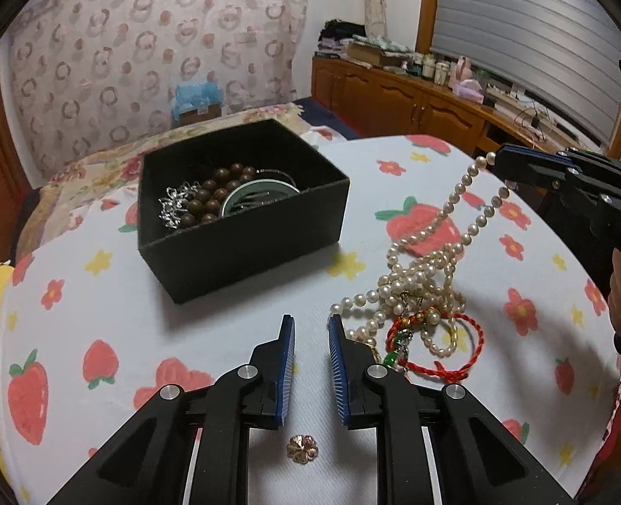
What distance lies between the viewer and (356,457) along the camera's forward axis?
99 mm

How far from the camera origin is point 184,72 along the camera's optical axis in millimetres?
1347

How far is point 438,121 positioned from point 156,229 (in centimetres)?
140.9

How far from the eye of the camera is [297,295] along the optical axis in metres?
0.164

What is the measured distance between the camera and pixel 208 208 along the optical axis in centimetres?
18.5

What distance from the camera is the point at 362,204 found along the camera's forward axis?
229 millimetres

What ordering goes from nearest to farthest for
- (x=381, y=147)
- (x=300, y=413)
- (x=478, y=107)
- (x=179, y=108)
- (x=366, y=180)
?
(x=300, y=413), (x=366, y=180), (x=381, y=147), (x=478, y=107), (x=179, y=108)

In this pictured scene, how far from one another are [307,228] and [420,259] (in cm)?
8.3

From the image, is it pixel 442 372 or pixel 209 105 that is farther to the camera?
pixel 209 105

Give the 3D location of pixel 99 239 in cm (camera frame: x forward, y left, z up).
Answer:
(18.7, 20.6, 1.4)

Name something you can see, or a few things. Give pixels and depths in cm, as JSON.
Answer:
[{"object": "flower charm", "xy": [301, 446], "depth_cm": 10.1}]

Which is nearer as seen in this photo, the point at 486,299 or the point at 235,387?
the point at 235,387

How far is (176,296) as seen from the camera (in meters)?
0.144

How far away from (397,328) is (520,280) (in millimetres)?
149

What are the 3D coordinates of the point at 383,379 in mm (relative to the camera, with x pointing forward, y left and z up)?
(72, -23, -40)

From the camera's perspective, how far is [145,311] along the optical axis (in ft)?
0.481

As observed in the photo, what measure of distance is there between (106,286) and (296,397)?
0.167 metres

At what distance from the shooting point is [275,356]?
0.089 m
